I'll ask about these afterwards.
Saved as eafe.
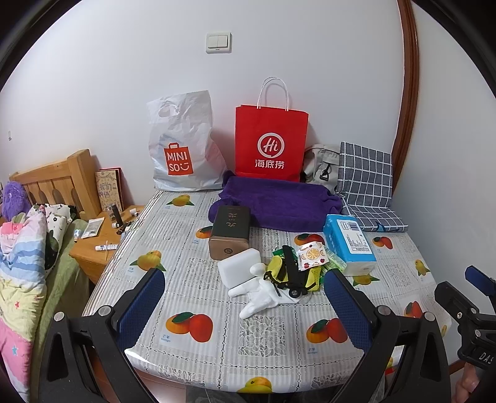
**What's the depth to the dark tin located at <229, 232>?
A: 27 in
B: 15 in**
B

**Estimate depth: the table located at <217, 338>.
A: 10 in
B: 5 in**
A

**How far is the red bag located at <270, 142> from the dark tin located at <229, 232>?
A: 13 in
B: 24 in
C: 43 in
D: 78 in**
A

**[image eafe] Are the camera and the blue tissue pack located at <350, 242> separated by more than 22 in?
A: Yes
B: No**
B

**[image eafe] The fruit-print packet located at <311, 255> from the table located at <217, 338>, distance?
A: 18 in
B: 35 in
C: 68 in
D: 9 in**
D

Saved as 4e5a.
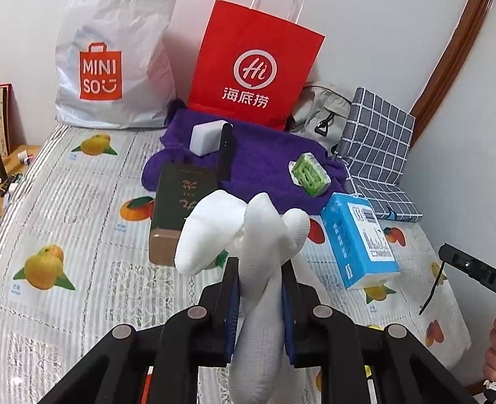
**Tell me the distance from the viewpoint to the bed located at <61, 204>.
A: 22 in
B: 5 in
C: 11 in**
C

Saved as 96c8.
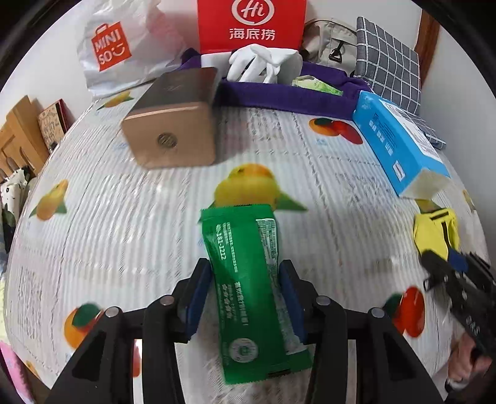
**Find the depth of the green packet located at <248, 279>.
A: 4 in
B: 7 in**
A

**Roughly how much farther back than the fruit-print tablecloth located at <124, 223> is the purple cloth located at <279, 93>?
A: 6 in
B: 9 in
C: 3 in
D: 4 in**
C

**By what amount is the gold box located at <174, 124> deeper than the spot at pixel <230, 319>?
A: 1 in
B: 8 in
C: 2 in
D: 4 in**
A

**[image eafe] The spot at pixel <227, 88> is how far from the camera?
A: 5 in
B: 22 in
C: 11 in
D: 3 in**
B

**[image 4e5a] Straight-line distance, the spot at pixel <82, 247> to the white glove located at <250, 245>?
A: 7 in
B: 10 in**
B

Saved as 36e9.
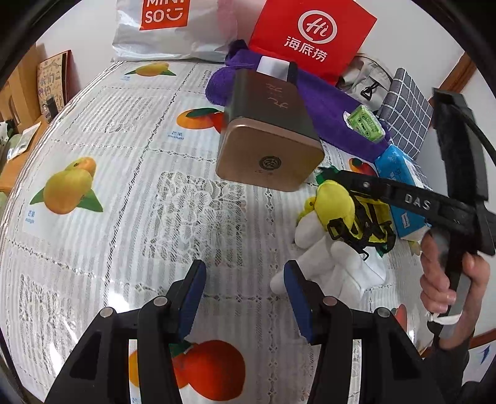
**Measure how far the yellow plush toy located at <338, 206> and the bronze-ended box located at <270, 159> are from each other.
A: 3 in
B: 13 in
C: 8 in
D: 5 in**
A

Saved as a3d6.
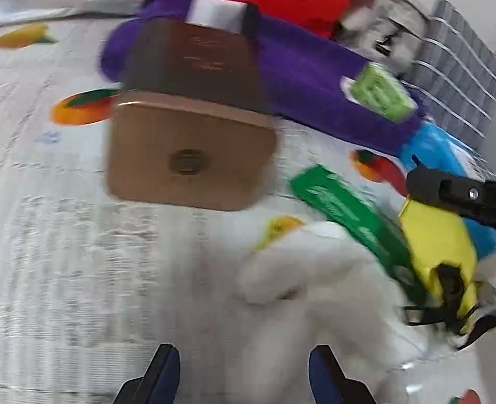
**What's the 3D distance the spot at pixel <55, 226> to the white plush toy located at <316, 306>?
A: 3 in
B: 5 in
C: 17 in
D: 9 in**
B

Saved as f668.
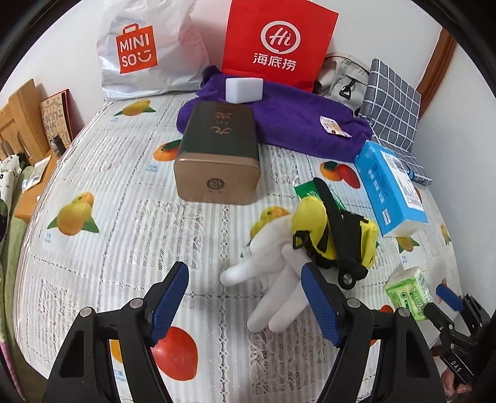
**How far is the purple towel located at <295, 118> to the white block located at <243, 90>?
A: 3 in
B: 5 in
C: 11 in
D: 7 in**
B

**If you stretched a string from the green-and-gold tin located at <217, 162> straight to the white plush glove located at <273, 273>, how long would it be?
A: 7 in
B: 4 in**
B

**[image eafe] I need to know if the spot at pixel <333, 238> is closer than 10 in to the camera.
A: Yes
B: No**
B

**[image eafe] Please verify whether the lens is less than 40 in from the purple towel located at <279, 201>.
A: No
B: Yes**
B

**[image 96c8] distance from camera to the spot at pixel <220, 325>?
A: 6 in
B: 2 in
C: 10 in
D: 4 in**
D

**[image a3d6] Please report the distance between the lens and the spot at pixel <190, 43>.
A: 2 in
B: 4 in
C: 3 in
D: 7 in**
D

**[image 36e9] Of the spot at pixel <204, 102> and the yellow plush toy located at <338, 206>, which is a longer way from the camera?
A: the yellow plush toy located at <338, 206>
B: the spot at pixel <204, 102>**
B

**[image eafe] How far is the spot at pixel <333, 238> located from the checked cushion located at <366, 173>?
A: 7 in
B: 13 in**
B

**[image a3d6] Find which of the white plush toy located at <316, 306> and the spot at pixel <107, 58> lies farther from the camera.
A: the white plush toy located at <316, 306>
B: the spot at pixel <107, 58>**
B

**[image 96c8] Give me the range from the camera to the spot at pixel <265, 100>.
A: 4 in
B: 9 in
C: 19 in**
B

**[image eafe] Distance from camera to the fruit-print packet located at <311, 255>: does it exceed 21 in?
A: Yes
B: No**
B

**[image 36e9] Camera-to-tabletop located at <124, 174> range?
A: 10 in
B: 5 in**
B

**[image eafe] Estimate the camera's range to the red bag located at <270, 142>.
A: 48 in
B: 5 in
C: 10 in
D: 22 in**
D

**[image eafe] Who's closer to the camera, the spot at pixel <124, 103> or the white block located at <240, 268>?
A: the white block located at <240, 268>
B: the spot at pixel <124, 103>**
A

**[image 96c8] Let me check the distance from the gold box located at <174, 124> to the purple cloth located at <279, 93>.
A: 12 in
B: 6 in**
B

